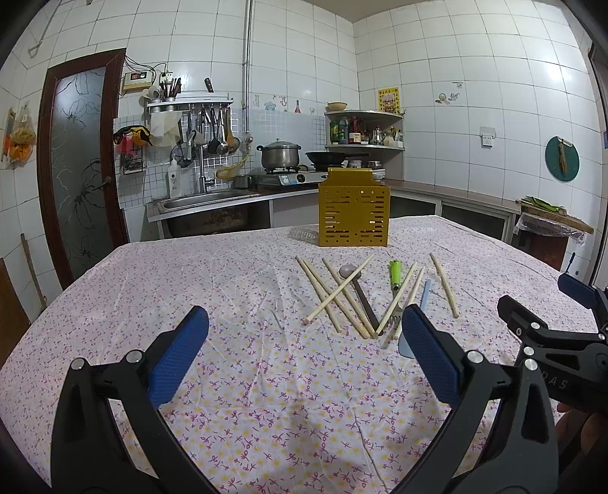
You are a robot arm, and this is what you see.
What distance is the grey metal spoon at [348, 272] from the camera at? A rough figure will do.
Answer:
37 centimetres
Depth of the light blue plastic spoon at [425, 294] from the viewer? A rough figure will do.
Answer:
30 centimetres
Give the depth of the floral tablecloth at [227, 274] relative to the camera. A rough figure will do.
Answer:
39 centimetres
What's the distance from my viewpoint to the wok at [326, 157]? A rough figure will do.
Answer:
163 centimetres
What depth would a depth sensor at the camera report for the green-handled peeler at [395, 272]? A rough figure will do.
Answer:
36 centimetres
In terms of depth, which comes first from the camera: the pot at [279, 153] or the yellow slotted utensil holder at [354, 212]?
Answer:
the yellow slotted utensil holder
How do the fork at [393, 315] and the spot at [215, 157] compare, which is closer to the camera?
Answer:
the fork at [393, 315]
